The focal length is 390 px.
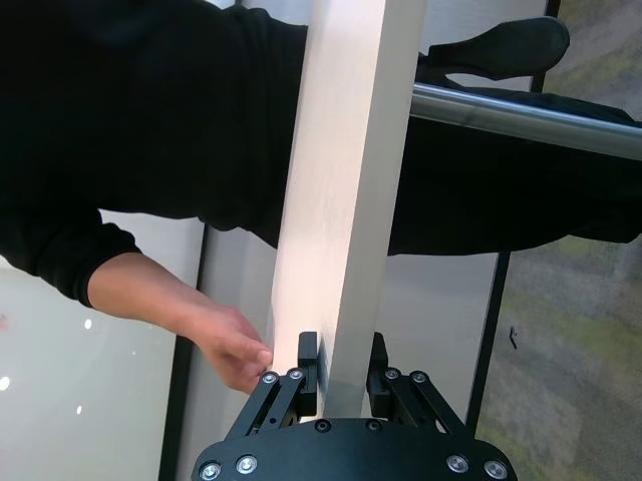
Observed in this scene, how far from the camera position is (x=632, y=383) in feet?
2.690

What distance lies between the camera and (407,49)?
5.59 inches

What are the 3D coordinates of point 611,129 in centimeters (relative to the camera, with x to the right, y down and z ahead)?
(26.2, -10.2, 34.6)

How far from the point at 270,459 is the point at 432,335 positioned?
1322mm

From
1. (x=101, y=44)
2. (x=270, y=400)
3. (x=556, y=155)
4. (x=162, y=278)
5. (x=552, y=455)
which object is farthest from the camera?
(x=552, y=455)

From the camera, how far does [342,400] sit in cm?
15.5

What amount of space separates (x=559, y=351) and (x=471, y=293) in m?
0.347

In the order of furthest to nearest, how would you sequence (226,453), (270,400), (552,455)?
(552,455)
(270,400)
(226,453)

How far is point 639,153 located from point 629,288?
66.7cm

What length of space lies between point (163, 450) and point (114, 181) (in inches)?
42.74

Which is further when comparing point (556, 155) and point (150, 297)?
point (556, 155)

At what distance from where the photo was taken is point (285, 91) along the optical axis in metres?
0.513

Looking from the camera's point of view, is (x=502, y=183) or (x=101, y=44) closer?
(x=101, y=44)

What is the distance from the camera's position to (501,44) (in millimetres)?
218

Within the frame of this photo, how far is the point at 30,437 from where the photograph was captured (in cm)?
119.0

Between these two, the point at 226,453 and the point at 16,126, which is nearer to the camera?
the point at 226,453

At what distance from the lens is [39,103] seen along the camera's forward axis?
16.47 inches

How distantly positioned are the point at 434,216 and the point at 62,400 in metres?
1.238

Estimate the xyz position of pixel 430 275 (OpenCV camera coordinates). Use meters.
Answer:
(0.380, 0.101, 1.306)

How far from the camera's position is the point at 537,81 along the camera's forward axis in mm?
1241

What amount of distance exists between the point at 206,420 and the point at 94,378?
365 millimetres

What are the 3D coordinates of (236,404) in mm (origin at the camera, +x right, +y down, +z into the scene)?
(-258, 515, 1262)

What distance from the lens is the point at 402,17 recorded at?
0.464ft
